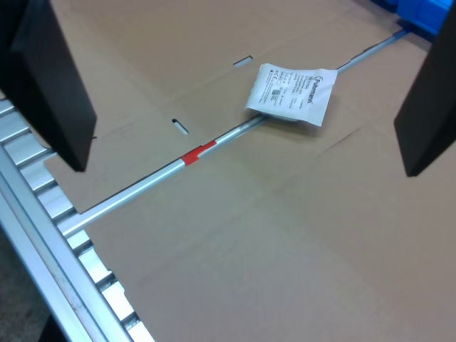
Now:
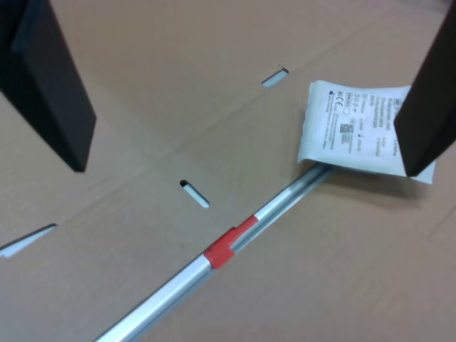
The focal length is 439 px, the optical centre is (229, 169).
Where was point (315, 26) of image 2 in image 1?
[277, 28]
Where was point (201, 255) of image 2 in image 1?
[180, 158]
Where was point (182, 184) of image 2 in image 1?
[173, 121]
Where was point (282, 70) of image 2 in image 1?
[249, 56]
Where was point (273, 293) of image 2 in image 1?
[218, 179]
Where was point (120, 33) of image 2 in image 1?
[143, 27]
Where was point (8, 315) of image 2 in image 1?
[69, 179]
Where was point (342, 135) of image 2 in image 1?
[272, 96]
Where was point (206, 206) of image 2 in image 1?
[186, 134]
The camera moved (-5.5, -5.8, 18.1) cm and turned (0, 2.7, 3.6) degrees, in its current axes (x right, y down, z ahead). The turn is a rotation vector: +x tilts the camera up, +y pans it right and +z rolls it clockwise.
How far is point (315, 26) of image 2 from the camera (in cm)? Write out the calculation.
In image 1: (277, 28)
Lens distortion: small
Without the rotation = (277, 28) rotated by (0, -2.7, -3.6) degrees = (247, 26)
Parallax in x = 247 - 315 = -68 px
Pixels from centre = 247 - 229 = 18 px
Depth = (focal length * move right - pixels from centre * move ahead) / parallax = (439 * (-5.5) - 18 * 18.1) / (-68) = (-2414.5 - 325.8) / (-68) = -2740.3 / (-68) = 40.3 cm
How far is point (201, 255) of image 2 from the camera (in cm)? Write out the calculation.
In image 1: (180, 158)
Lens distortion: small
Without the rotation = (180, 158) rotated by (0, -2.7, -3.6) degrees = (158, 162)
Parallax in y = 162 - 255 = -93 px
Pixels from centre = 162 - 169 = -7 px
Depth = (focal length * move down - pixels from centre * move ahead) / parallax = (439 * (-5.8) - (-7) * 18.1) / (-93) = (-2546.2 - (-126.7)) / (-93) = -2419.5 / (-93) = 26.0 cm
